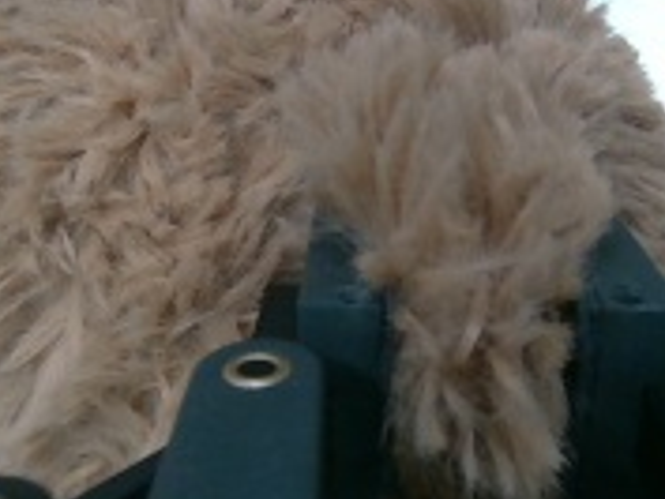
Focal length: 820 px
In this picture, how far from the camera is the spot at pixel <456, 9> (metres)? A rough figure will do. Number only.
0.10
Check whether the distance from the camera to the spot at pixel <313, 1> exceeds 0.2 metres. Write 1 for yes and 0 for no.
0
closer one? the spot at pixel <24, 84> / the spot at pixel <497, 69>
spot at pixel <497, 69>
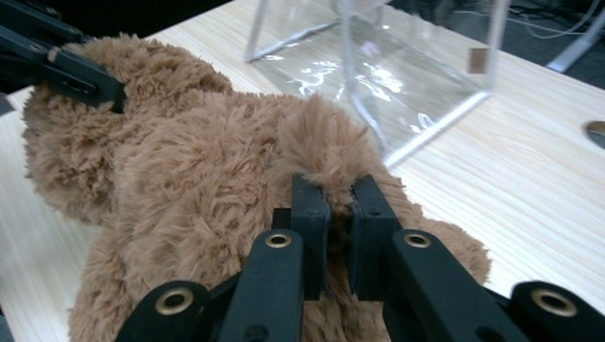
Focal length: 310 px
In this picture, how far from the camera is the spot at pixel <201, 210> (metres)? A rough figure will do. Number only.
0.11
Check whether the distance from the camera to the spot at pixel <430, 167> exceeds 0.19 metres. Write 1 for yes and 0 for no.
1
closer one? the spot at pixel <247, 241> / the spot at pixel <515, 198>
spot at pixel <247, 241>
